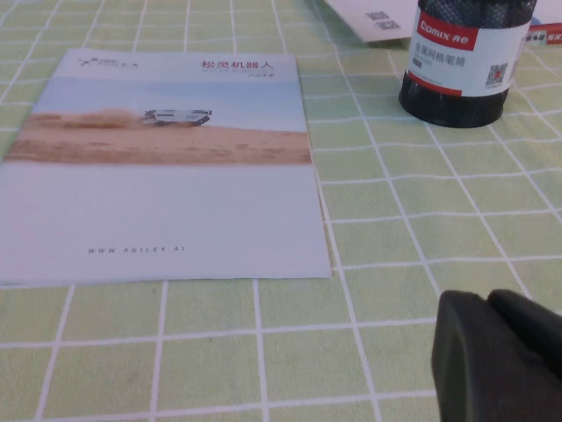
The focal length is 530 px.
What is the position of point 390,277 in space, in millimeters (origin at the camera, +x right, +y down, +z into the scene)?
(63, 33, 295)

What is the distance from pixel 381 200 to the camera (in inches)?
13.63

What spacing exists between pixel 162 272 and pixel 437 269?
0.506 feet

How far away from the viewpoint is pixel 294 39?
54.5cm

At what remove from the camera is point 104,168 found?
370mm

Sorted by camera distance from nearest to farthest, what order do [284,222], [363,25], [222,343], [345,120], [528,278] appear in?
[222,343], [528,278], [284,222], [345,120], [363,25]

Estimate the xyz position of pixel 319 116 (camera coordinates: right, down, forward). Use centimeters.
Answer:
(3.5, -8.2, 42.7)

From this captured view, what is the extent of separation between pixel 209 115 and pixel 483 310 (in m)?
0.352

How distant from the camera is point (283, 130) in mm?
410

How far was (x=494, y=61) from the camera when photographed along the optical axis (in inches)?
15.03

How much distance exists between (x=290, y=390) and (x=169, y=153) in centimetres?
20.7

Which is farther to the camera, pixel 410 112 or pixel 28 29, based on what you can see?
pixel 28 29

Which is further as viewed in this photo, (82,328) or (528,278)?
(528,278)

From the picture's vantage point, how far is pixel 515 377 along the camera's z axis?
3.00 inches

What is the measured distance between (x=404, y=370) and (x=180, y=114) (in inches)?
10.68

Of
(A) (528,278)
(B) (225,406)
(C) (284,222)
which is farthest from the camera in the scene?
(C) (284,222)

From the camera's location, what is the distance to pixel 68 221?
12.90 inches

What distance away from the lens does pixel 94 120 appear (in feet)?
1.371

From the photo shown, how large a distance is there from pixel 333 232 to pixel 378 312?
0.209 ft

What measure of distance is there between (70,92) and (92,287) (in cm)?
23.0

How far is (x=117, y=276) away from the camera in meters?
0.294

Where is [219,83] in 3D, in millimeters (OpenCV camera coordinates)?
(-50, -118, 468)

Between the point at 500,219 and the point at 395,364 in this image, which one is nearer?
the point at 395,364
